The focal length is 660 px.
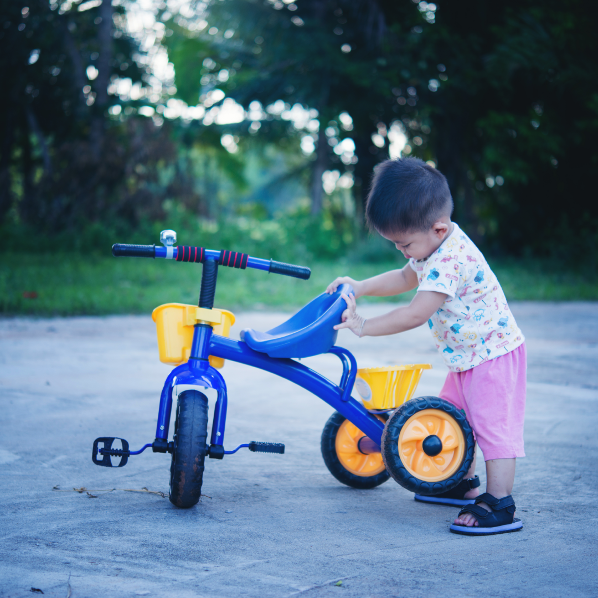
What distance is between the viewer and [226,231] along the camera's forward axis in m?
13.7

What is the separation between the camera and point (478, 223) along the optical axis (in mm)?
15188

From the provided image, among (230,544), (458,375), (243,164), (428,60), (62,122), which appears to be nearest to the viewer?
(230,544)

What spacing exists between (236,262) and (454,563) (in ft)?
3.61

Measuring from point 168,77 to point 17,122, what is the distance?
3.91m

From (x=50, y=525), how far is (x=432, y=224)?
151 centimetres

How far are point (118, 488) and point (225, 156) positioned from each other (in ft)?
54.8

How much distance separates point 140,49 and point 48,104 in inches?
125

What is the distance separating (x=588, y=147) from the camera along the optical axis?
42.0 ft

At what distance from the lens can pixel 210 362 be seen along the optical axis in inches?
87.8

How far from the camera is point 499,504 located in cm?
212

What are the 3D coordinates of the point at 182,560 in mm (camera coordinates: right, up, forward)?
(-315, -710, 1791)

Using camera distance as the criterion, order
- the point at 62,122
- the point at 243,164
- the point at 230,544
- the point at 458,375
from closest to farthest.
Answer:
the point at 230,544, the point at 458,375, the point at 62,122, the point at 243,164

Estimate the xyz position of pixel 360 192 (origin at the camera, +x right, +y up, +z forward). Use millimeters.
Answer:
(1465, 2517, 15664)

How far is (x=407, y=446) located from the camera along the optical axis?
2.17 m

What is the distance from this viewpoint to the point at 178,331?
7.11ft

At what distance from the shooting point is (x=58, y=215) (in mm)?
14086

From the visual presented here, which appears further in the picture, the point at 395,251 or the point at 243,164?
the point at 243,164

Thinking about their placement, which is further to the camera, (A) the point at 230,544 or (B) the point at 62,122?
(B) the point at 62,122

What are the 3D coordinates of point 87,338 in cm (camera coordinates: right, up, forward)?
(-169, -31, 527)

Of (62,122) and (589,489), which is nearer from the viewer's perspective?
(589,489)

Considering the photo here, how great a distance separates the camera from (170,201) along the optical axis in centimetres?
1468

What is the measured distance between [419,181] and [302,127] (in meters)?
13.6
